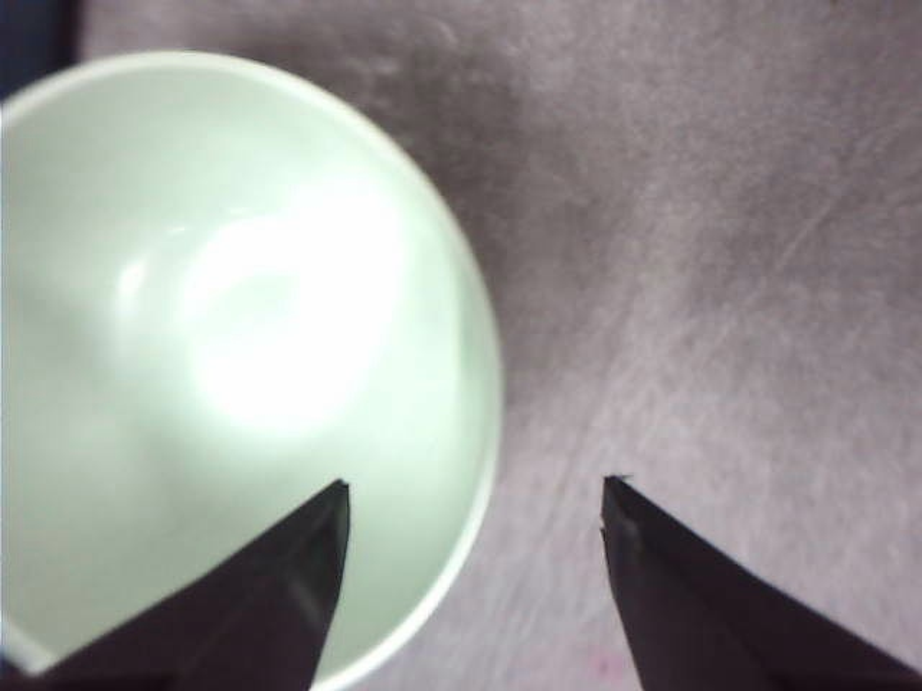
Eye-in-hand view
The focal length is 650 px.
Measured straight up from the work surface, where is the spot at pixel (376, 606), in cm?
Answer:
4.6
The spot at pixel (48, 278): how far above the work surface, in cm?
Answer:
2.2
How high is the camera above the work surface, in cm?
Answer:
17.6
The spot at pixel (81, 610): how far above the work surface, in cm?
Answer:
4.4
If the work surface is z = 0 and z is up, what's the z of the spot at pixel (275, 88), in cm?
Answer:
5.0
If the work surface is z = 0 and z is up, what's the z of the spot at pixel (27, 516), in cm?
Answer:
3.7
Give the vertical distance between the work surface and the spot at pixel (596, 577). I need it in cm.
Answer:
0.0
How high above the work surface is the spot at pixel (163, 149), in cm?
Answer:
2.1
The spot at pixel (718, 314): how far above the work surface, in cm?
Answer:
0.0
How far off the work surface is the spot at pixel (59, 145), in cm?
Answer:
4.1
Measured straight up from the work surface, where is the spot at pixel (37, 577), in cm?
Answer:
4.4
